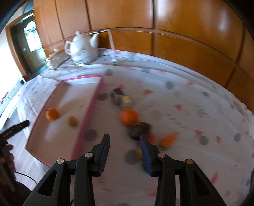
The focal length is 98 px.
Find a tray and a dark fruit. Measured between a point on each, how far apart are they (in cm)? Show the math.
Tray: pixel (92, 104), depth ~ 24.8 cm
Dark fruit: pixel (139, 129), depth ~ 18.2 cm
Offset across the image ~ 12.5 cm
Depth offset = 24.8 - 18.2 = 6.6 cm
Straight-line distance = sqrt(offset across the image**2 + depth offset**2) = sqrt(12.5**2 + 6.6**2) = 14.1 cm
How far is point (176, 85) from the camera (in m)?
0.292
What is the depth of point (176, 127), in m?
0.219
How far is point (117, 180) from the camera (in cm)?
15.5
